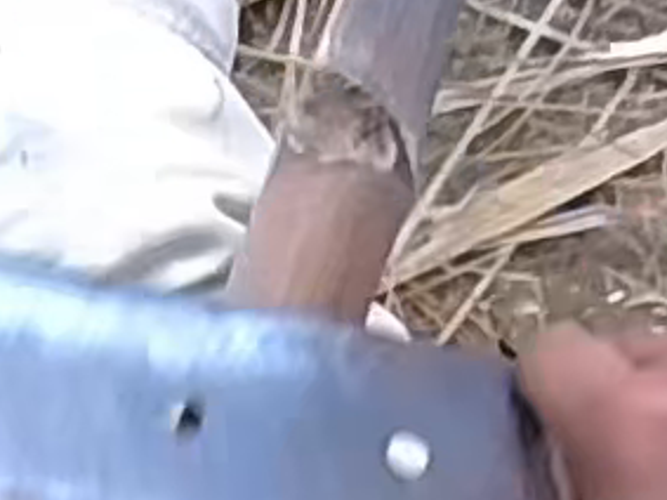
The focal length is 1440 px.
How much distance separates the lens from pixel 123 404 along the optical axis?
0.308m

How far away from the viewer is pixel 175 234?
0.417 m

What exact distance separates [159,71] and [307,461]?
0.200 meters

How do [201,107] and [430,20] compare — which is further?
[201,107]

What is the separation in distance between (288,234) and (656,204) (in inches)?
16.90

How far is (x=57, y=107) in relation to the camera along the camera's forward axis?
0.461m

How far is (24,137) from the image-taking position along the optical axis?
0.459 meters

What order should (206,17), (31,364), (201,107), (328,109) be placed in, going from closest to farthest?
(31,364) < (328,109) < (201,107) < (206,17)

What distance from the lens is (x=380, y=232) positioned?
379 mm

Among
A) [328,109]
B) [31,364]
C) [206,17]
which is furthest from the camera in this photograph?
[206,17]

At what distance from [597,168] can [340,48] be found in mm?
390

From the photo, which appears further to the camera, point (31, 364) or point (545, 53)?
point (545, 53)

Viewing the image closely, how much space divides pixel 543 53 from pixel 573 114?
1.47 inches

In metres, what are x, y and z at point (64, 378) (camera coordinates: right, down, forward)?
(-0.058, 0.028, 0.307)

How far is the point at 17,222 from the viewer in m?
0.439

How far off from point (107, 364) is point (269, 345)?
4.0cm

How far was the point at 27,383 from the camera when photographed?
30.3 cm

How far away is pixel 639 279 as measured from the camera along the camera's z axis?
29.28 inches

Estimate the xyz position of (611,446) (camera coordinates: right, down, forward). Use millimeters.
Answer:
(59, 42, 308)

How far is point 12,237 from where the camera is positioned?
0.430m

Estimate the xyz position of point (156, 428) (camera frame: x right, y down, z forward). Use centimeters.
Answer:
(-3.8, 3.8, 30.7)

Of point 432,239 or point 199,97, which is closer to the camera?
point 199,97
